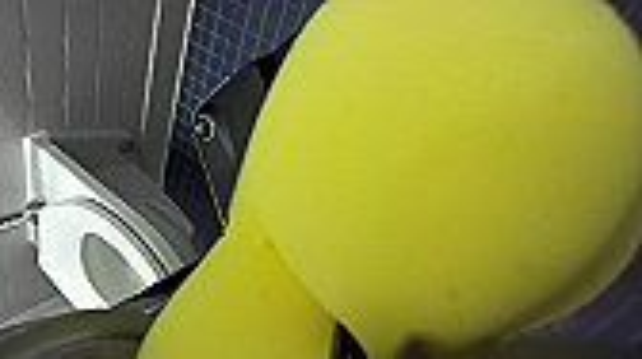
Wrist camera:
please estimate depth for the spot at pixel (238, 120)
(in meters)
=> About 0.656 m.
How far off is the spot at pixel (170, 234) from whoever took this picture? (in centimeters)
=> Roughly 74.6 cm from the viewpoint.
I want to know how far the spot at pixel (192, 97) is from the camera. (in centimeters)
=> I'd say 107.0 cm.
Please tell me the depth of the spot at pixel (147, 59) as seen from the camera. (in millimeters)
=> Approximately 1024 mm.
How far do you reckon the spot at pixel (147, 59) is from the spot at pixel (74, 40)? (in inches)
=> It's about 7.4 in.
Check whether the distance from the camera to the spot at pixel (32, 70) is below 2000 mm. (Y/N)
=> Y
